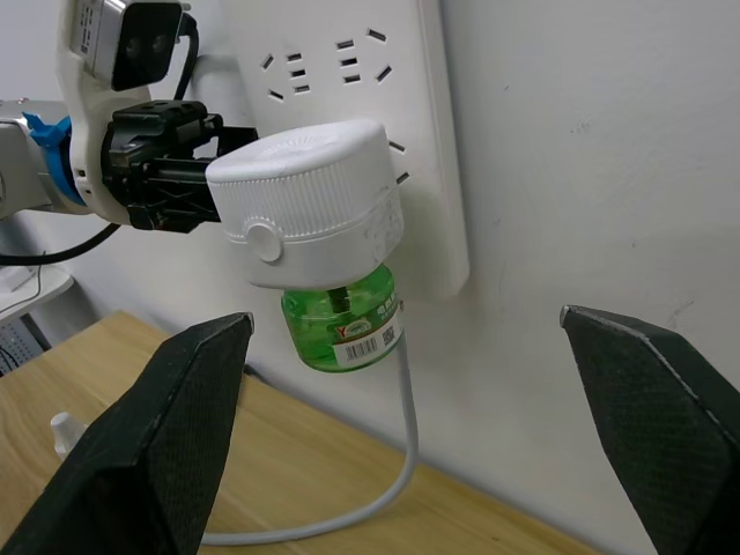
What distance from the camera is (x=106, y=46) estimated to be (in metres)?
0.184

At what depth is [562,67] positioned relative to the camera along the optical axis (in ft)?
0.554

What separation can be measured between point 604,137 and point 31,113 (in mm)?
265

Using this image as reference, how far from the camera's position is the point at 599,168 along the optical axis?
0.588 feet

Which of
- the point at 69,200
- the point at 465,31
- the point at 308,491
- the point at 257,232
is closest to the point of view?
the point at 257,232

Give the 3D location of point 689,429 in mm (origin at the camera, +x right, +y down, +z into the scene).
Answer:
(46, 21, 64)

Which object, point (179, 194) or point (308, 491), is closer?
point (179, 194)

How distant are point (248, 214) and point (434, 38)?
9.9cm

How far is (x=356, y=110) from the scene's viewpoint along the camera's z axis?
198 millimetres

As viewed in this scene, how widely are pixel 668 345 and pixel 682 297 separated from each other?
0.137 m

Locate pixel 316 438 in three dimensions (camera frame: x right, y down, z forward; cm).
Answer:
(-4.4, 13.6, 38.6)

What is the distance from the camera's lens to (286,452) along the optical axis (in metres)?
0.377

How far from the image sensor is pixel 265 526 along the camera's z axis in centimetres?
32.1

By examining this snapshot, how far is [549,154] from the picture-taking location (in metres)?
0.187

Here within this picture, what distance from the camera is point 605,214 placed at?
7.34 inches

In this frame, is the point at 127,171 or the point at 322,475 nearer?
the point at 127,171

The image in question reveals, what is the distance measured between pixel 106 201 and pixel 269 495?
243 millimetres

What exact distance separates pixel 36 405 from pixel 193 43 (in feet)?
1.397

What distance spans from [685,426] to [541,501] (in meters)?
0.287

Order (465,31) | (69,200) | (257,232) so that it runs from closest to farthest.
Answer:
(257,232)
(465,31)
(69,200)

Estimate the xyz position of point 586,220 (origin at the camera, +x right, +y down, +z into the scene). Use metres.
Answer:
(0.094, -0.026, 0.192)

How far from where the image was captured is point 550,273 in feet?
0.696
